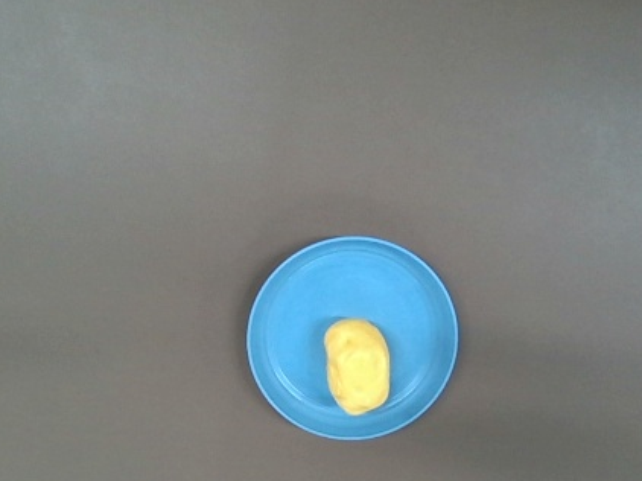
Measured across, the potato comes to 57 mm.
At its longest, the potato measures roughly 89 mm.
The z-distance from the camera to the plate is 557 mm.
